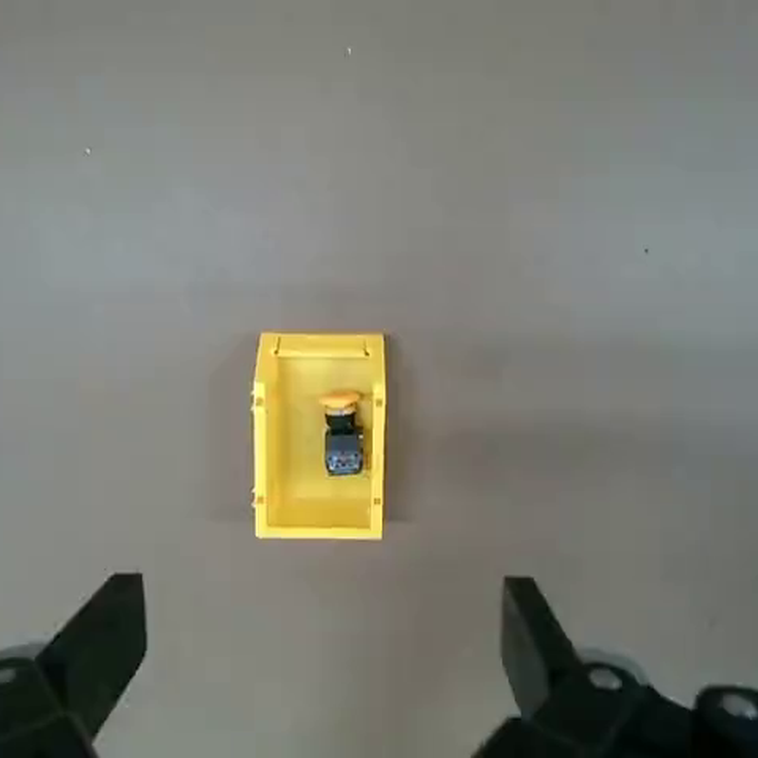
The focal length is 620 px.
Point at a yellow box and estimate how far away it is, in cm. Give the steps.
Location: (302, 504)
Edge pixels: (317, 538), (320, 336)
Apparent size = √((320 − 317)² + (538 − 336)²) = 202 px
Real size ≈ 18.3 cm
Distance = focal length × real size ÷ apparent size = 620 × 18.3 ÷ 202 = 56.2 cm
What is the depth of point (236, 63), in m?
0.550
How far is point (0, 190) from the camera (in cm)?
56.6
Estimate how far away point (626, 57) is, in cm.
55.2
